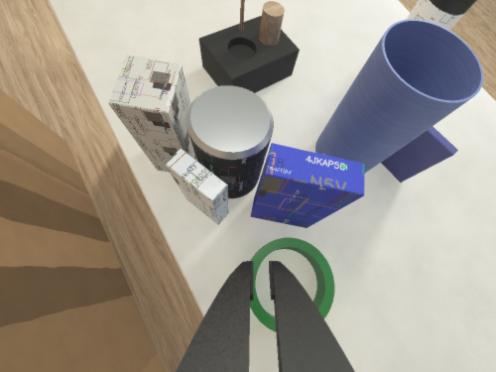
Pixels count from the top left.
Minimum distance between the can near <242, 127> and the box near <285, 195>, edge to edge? Roughly 0.3 inches
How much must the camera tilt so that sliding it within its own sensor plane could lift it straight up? Roughly 68 degrees
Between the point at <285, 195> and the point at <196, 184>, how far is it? Roughly 2.9 inches
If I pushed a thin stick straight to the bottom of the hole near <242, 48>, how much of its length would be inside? Roughly 0.4 inches
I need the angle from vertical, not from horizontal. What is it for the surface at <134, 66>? Roughly 90 degrees
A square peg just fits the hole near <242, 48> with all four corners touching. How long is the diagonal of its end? Roughly 1.6 inches
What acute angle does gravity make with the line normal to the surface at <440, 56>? Roughly 90 degrees
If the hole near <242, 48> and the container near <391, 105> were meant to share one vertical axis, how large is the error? Roughly 7.7 inches
